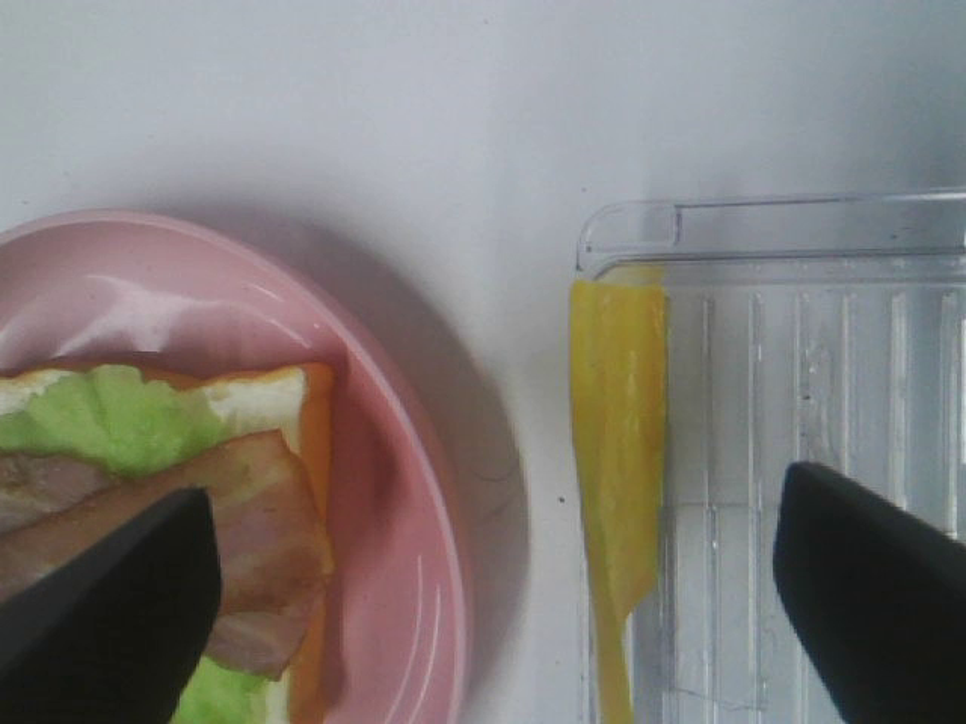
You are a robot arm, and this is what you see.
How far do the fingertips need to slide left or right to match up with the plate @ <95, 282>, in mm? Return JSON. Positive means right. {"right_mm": -111}
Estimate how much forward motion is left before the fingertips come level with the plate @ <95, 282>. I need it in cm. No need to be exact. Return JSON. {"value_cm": 11}
